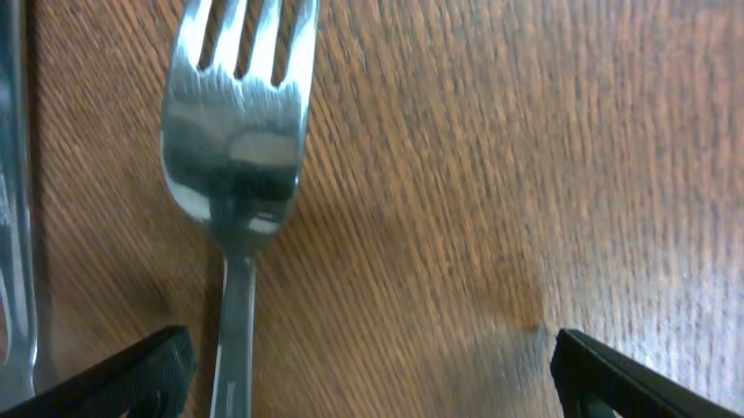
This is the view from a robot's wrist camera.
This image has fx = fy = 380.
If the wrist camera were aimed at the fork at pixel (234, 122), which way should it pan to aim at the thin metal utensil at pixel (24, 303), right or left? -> Left
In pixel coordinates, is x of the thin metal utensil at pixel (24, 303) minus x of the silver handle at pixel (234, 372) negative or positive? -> Negative
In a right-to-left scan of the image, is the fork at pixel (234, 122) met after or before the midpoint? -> After
